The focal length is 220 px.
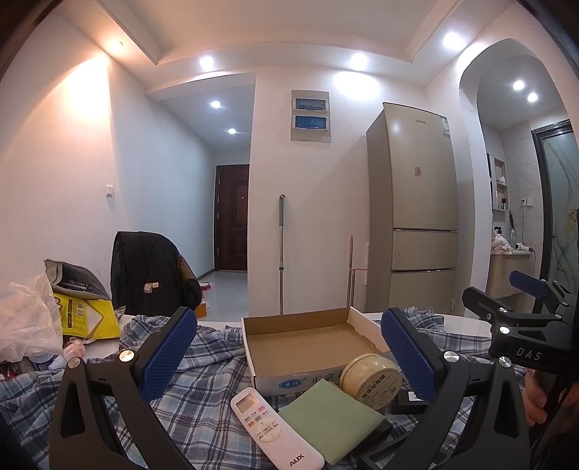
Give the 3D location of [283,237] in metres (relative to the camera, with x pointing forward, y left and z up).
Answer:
(1.686, 0.045, 0.049)

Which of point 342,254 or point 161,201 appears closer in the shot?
point 342,254

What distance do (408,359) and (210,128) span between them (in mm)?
3754

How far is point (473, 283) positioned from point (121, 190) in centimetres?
312.2

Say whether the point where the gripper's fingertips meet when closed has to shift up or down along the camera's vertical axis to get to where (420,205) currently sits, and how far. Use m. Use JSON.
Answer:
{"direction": "up", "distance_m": 0.271}

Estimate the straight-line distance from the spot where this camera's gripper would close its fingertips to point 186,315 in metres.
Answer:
0.06

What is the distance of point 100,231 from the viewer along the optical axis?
137.3cm

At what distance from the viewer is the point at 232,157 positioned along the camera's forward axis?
4226 millimetres

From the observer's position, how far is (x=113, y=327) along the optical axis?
0.34 m

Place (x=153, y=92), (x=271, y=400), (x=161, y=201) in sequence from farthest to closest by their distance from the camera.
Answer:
(x=161, y=201) > (x=153, y=92) > (x=271, y=400)

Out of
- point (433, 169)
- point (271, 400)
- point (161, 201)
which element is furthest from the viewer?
point (161, 201)

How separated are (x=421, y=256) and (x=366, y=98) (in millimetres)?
1448

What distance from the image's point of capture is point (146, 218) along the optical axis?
2.09 metres

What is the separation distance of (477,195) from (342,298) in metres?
1.37

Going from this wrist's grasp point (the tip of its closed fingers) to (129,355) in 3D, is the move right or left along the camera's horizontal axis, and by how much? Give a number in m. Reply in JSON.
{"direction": "left", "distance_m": 0.061}

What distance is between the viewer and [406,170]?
1.16m

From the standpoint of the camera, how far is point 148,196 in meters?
2.10

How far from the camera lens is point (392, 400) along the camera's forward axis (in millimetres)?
214

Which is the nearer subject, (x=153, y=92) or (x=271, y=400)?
(x=271, y=400)

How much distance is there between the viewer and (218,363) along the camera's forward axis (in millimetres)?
321

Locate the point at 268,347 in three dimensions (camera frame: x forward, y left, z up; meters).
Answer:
(0.376, 0.038, -0.189)

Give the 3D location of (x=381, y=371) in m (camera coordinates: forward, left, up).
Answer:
(0.206, -0.104, -0.143)

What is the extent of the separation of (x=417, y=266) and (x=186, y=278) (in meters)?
1.46

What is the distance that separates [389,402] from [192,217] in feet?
11.87

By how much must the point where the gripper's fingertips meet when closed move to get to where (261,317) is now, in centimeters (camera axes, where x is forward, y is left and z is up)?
(29.1, 5.4, -11.1)

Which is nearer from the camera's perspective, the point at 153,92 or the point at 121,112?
the point at 121,112

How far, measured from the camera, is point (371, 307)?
1.56 meters
